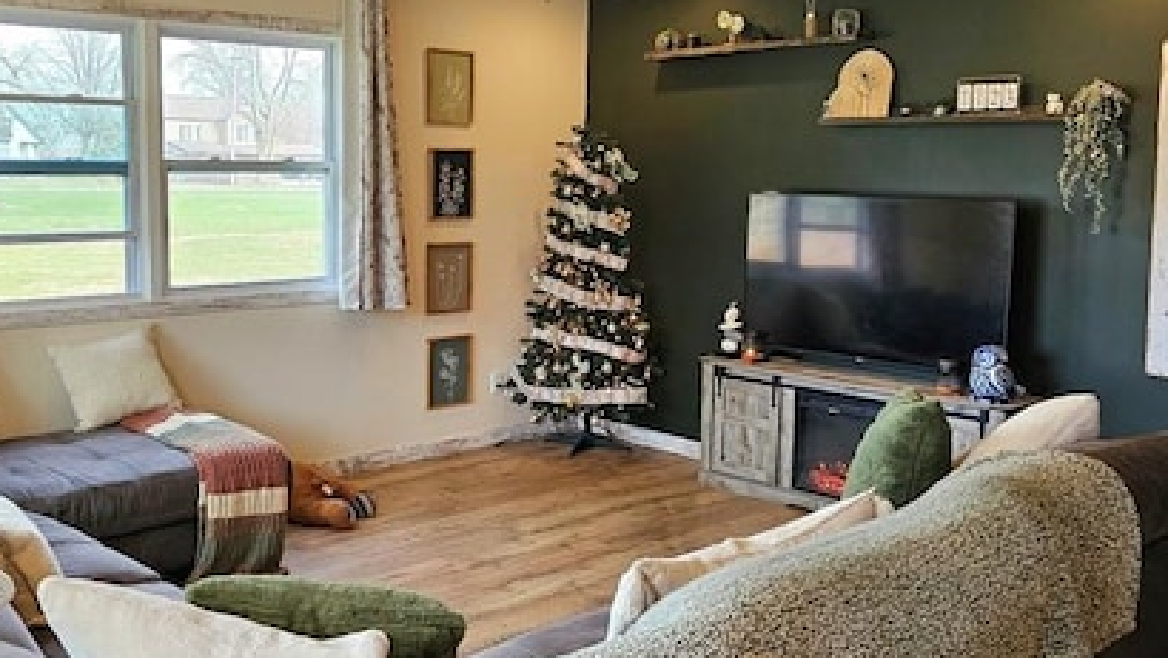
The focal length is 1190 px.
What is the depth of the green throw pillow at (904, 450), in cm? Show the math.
Edge pixels: (897, 395), (897, 508)
Real size ~ 27.2 cm
Size in pixels = 508 - 395 = 113 px
Depth = focal length * real size / size in pixels = 1190 * 27.2 / 113 = 286.4 cm
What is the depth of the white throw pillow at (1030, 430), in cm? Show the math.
Edge pixels: (963, 458), (1100, 430)
Real size ~ 36.1 cm
Size in pixels = sqrt((1100 - 963)**2 + (458 - 430)**2) = 140 px
Depth = focal length * real size / size in pixels = 1190 * 36.1 / 140 = 306.9 cm
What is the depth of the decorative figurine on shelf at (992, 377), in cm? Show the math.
Edge pixels: (995, 343), (995, 403)
Real size ~ 24.0 cm
Size in pixels = 403 - 343 = 60 px
Depth = focal length * real size / size in pixels = 1190 * 24.0 / 60 = 476.0 cm
